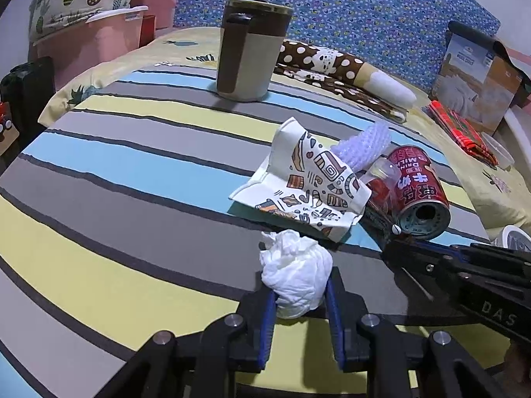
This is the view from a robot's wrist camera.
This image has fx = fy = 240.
The breadth of the white tissue at (296, 265) is about 1.2 inches.
From where the picture was taken, the cardboard box at (475, 84) is about 32.3 inches away.
